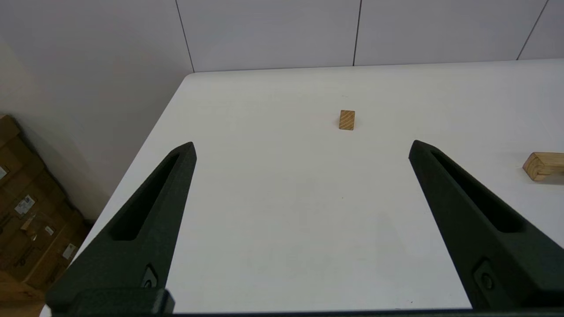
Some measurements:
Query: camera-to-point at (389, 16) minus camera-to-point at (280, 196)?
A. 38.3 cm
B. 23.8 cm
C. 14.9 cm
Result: B
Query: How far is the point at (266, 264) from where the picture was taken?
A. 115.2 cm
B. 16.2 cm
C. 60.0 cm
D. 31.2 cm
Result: D
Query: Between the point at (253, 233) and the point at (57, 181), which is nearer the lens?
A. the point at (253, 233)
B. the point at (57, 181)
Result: A
